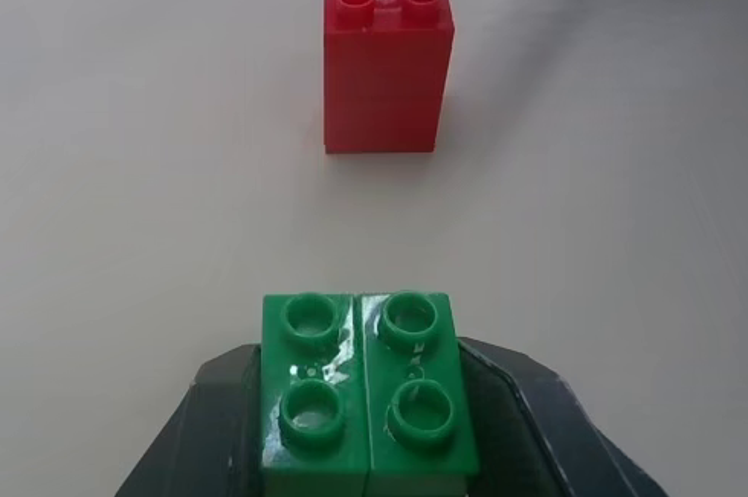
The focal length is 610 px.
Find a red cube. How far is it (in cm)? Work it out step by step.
Position in the image: (386, 11)
Edge pixels: (324, 53), (449, 53)
Apparent span = 449 - 324 = 125 px
Physical span ≈ 3.2 cm
Depth = focal length · physical span / apparent span = 610 · 3.2 / 125 = 15.6 cm
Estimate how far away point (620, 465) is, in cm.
6.4
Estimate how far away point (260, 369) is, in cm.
9.1
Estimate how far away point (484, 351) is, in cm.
8.8
